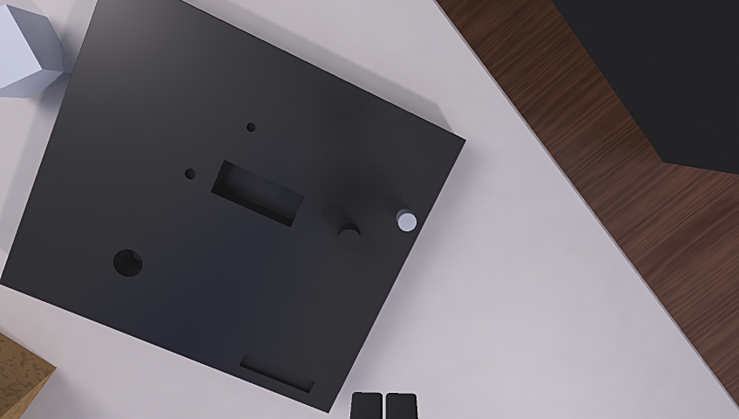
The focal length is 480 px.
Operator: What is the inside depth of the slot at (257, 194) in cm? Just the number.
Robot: 1.8
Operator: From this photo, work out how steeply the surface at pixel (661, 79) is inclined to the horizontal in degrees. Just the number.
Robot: 90
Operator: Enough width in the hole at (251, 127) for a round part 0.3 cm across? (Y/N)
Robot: Y.
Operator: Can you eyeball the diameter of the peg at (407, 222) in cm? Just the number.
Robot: 1.0
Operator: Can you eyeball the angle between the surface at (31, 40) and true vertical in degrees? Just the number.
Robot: 1
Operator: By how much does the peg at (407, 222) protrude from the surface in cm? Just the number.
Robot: 1.2
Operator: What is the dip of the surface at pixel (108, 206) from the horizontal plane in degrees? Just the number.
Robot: 0
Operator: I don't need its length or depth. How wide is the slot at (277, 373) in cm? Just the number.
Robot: 0.9
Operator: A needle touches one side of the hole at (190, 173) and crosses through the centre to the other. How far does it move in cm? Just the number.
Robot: 0.6
